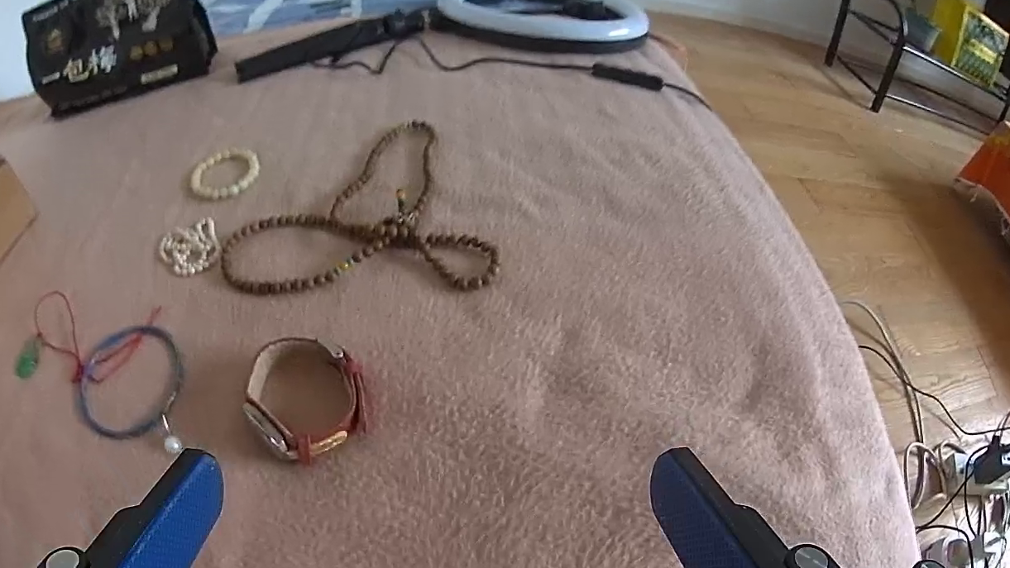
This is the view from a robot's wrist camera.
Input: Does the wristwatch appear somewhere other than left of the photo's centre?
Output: No.
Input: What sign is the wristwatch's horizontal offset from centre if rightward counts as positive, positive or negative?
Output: Negative.
